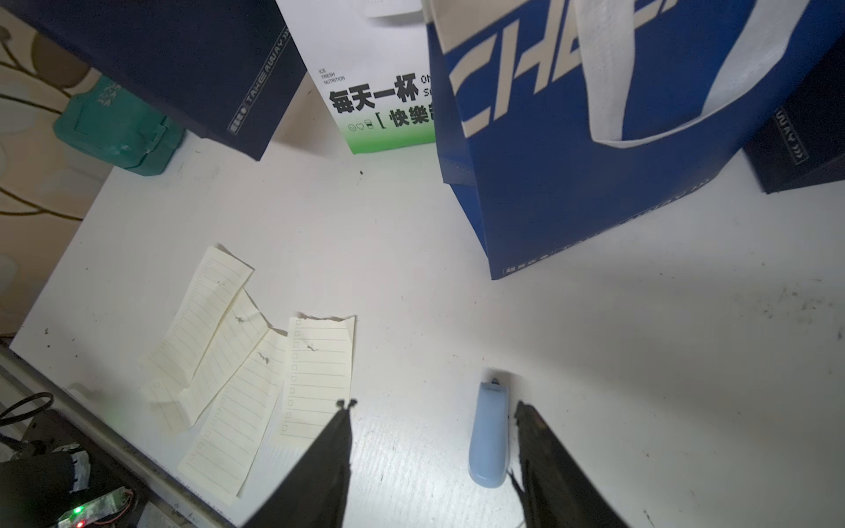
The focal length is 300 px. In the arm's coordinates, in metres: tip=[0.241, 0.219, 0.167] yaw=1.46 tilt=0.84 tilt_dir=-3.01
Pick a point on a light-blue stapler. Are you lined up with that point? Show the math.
Light-blue stapler: pixel (489, 434)
Spot straight below the gripper: (478, 396)
Error right in the picture ~ 0.007 m
Error up in the picture ~ -0.021 m
Picture right, in the arm's axes = (cos(yaw), sin(yaw)) = (cos(1.46), sin(1.46)) = (0.111, 0.994)
Picture up, in the arm's axes = (-sin(yaw), cos(yaw)) = (-0.994, 0.111)
Move = error right * picture right + error up * picture up = 0.007 * (0.111, 0.994) + (-0.021) * (-0.994, 0.111) = (0.022, 0.005) m
Target = tip + move = (0.241, 0.219) + (0.022, 0.005) = (0.263, 0.224) m
Distance to move = sqrt(0.022**2 + 0.005**2) = 0.023 m
Lined up (within 0.02 m)? 0.023 >= 0.02, so no
